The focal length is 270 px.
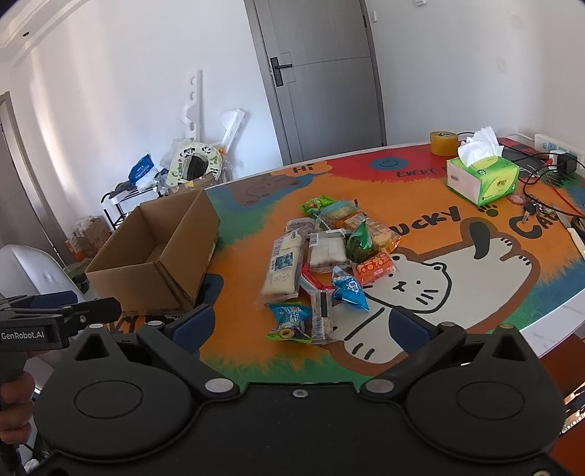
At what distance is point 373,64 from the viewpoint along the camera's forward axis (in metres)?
1.72

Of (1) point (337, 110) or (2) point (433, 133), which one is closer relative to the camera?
(2) point (433, 133)

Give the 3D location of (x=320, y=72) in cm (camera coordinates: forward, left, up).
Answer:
(174.7, -14.5, 125.0)

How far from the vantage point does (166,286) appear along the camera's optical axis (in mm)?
307

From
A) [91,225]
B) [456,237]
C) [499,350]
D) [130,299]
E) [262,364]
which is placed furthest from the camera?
[91,225]

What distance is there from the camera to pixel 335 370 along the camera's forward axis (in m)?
0.25

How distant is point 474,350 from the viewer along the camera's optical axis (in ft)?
0.24

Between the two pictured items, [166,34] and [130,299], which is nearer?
[130,299]

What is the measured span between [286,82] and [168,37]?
0.99m

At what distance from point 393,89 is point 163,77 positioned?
5.520 feet

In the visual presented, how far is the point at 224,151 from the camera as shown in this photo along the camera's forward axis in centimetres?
179.0

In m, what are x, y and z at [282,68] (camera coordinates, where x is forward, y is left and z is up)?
(1.706, 0.134, 1.260)

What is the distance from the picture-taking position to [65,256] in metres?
2.10

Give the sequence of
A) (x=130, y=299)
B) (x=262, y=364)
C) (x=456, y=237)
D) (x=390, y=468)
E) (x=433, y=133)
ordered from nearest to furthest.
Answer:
(x=390, y=468) < (x=262, y=364) < (x=130, y=299) < (x=456, y=237) < (x=433, y=133)

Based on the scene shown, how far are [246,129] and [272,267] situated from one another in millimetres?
1855

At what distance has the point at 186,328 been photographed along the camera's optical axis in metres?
0.10

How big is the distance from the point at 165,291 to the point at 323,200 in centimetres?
30.2

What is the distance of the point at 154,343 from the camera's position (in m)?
0.07

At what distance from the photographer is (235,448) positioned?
3.8cm

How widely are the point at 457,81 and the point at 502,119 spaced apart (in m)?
0.32

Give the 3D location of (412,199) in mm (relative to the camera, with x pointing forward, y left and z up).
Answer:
(475, -207, 78)

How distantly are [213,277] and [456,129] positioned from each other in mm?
1246
